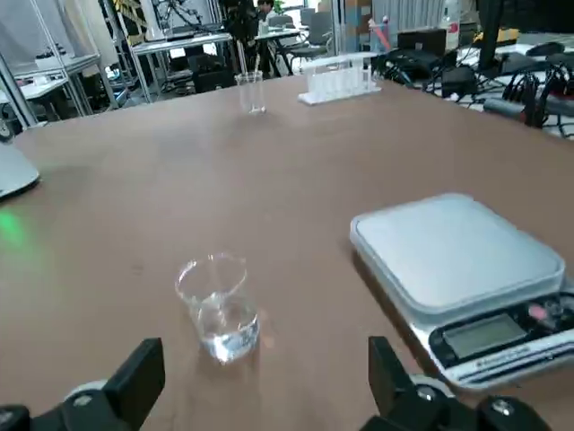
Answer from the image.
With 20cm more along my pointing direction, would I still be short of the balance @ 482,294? No.
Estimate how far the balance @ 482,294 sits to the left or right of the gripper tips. For the balance @ 482,294: 16.0cm to the right.
